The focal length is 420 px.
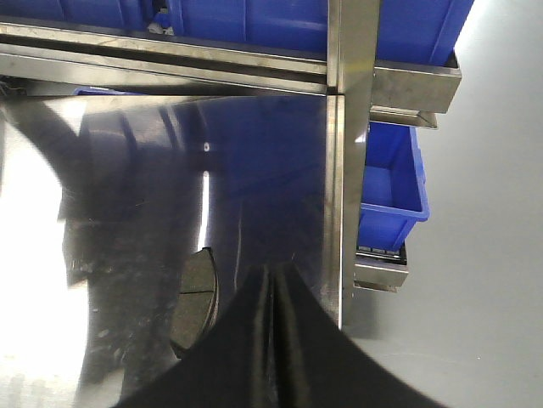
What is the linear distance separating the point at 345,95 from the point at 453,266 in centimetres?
92.8

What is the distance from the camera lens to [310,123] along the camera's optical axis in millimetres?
570

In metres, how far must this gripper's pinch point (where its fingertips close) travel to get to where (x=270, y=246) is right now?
0.317

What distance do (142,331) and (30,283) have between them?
0.458ft

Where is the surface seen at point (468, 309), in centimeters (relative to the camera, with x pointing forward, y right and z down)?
(122.2, 56.8, 34.7)

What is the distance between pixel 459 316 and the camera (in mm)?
1211

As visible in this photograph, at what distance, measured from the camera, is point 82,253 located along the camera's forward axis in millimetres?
450

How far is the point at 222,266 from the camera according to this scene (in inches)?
16.69

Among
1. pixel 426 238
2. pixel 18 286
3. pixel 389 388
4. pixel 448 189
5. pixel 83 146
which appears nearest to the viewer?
pixel 389 388

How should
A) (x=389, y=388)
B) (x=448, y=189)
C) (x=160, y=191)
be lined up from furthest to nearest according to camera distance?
(x=448, y=189), (x=160, y=191), (x=389, y=388)

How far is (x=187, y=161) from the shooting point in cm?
54.0

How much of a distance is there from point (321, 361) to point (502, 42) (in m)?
2.529

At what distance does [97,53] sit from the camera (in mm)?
668

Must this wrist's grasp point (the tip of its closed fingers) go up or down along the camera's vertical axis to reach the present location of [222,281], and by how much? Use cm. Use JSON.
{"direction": "down", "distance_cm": 6.0}

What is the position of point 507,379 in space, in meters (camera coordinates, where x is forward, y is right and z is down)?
(1.082, 0.604, 0.486)

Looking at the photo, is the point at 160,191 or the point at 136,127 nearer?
the point at 160,191

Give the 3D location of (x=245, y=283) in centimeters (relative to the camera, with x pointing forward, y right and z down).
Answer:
(10.0, -0.6, 2.2)

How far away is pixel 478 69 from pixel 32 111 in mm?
1990

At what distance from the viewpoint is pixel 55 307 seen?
40.7cm

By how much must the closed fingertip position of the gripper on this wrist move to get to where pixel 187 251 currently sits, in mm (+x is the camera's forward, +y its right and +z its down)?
(321, -89, 34)

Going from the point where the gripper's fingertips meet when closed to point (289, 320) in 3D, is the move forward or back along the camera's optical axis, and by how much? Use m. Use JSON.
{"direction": "back", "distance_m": 0.033}

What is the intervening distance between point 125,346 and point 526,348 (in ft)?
3.764

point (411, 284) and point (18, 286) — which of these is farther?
point (411, 284)

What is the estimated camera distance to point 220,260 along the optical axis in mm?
429

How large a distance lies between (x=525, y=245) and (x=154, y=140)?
126.7 cm

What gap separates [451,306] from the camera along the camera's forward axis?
1.232 meters

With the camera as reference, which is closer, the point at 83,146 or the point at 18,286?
the point at 18,286
